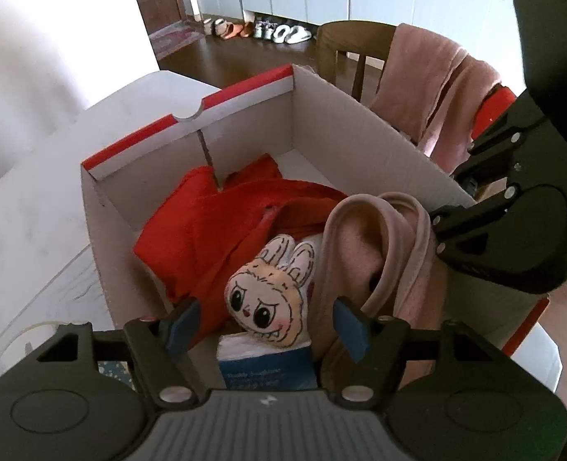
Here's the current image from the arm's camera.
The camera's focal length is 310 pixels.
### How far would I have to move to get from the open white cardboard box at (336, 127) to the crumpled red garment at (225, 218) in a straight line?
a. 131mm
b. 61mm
a

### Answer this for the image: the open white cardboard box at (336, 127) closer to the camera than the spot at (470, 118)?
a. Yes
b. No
a

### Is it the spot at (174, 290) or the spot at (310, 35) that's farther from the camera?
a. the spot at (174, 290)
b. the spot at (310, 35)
b

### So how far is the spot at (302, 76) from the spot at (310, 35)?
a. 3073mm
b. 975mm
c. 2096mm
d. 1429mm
c

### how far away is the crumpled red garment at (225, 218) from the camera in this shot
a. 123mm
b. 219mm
b

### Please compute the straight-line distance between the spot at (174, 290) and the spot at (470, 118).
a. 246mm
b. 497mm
b

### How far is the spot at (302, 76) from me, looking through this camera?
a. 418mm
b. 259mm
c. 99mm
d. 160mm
b

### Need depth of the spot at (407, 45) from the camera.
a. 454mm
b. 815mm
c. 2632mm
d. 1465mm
a

